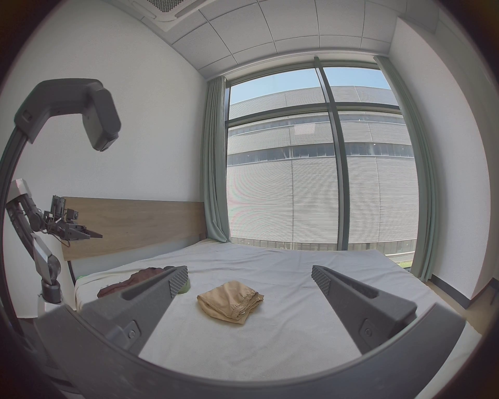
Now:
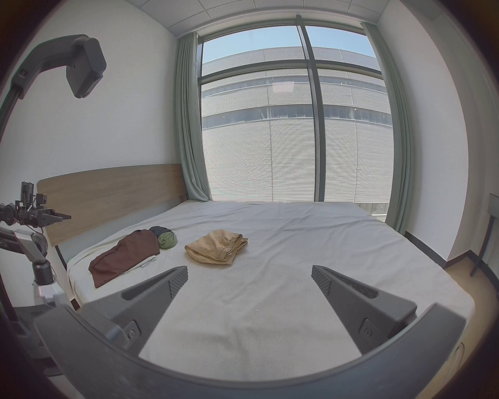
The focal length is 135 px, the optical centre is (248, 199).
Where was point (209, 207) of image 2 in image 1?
[226, 250]
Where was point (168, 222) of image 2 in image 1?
[184, 262]
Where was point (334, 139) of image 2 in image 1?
[355, 176]
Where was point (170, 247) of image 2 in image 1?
[182, 292]
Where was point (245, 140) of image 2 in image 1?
[267, 181]
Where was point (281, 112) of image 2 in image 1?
[303, 152]
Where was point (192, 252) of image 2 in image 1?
[204, 304]
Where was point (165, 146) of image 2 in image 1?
[189, 183]
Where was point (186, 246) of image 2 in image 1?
[199, 296]
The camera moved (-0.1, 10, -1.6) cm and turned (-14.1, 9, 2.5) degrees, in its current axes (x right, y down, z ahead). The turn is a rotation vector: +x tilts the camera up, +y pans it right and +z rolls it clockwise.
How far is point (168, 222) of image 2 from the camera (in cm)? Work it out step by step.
Same point in image 1: (184, 262)
Lens distortion: too large to triangulate
Estimated depth ≈ 94.5 cm
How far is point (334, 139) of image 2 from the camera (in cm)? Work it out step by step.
Same point in image 1: (355, 176)
Lens distortion: too large to triangulate
Estimated depth ≈ 122.1 cm
